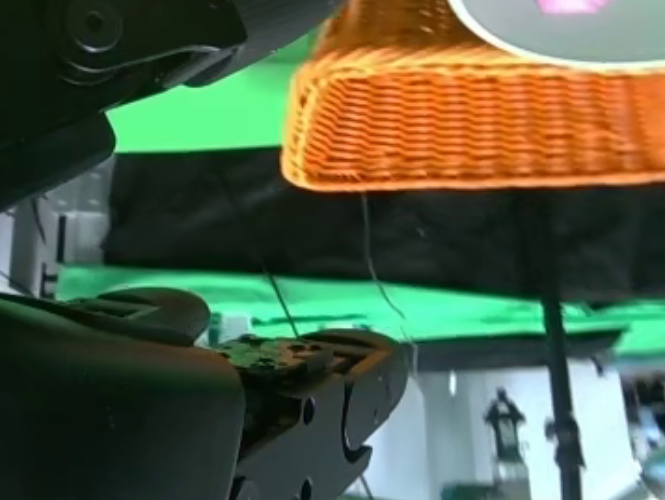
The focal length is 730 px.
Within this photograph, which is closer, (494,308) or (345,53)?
(345,53)

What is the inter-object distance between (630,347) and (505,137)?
1.14 metres

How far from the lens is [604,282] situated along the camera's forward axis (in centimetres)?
105.0

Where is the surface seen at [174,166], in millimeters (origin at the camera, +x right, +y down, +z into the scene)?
(-222, -116, 987)

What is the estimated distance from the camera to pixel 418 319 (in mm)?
1093

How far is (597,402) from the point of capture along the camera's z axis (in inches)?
76.95

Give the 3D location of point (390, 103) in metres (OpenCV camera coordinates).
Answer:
(0.037, -0.096, 0.470)

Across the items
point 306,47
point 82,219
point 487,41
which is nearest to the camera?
point 487,41

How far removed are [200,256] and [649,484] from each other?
118.7 cm

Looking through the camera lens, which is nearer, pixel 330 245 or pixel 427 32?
pixel 427 32

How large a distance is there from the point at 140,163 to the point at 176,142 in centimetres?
40.9

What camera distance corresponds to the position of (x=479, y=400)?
1622 millimetres

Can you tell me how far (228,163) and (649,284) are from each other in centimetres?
61.4

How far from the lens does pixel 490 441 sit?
1.59 meters

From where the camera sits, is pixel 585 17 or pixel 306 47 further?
pixel 306 47

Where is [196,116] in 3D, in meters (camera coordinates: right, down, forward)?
(-0.107, -0.104, 0.550)

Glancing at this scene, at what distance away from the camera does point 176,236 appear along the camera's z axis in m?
0.98

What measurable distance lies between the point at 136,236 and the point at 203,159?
143 mm

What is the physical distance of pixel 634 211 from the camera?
1.07 m

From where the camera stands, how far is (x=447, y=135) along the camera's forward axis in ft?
1.55

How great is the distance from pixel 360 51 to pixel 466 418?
144.0 cm

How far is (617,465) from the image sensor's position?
1.98 m

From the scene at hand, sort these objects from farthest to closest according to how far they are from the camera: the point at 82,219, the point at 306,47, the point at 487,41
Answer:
1. the point at 82,219
2. the point at 306,47
3. the point at 487,41
